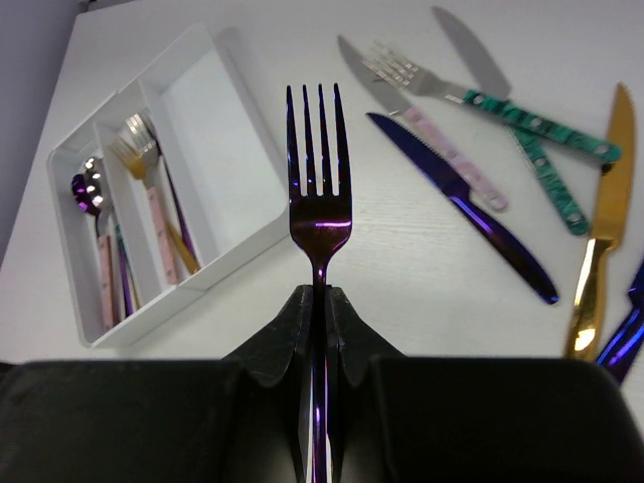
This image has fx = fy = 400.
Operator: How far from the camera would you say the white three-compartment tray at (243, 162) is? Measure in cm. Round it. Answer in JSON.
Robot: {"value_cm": 40}
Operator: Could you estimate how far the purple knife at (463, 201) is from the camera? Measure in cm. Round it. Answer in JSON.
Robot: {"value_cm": 30}
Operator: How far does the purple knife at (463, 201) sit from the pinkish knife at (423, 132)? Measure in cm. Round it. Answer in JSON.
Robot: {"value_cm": 7}
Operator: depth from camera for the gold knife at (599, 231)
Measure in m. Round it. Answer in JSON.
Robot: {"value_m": 0.26}
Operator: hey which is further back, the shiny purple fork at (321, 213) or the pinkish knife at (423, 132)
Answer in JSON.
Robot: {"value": "pinkish knife"}
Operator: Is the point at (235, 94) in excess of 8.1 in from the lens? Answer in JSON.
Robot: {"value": true}
